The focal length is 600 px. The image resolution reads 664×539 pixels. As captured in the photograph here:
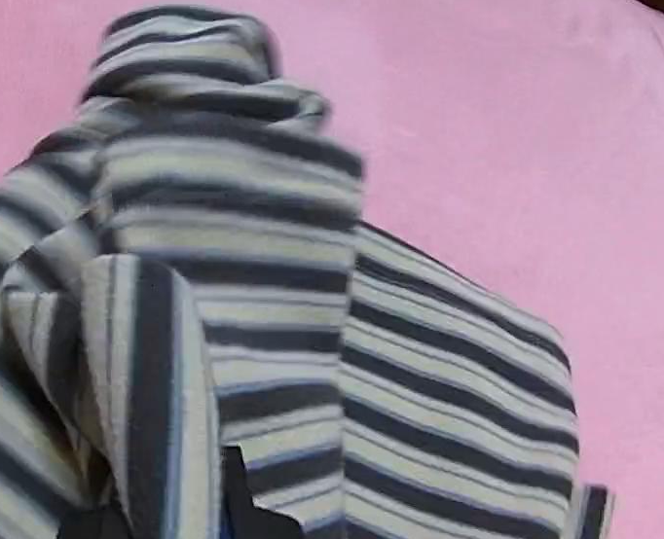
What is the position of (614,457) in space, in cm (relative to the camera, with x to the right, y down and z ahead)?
(13.5, 8.1, 24.3)

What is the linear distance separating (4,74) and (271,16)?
19.7 centimetres

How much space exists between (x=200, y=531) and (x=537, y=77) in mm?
510

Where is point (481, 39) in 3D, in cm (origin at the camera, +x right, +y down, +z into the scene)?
(14.6, -20.8, 51.0)

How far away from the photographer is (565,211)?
1.166 ft

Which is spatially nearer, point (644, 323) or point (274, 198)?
point (274, 198)

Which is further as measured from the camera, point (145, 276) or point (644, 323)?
point (644, 323)

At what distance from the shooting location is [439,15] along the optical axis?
1.693ft

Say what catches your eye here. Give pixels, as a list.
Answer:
- striped garment [419,378]

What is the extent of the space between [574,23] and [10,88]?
71.2 cm

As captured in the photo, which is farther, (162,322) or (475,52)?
(475,52)

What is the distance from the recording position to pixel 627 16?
0.92 m

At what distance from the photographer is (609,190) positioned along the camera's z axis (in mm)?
404

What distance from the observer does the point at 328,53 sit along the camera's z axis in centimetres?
37.7

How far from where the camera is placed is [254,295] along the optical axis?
164 millimetres

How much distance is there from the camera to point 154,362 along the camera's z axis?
0.358ft

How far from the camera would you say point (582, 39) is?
667 millimetres

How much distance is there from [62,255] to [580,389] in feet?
0.75
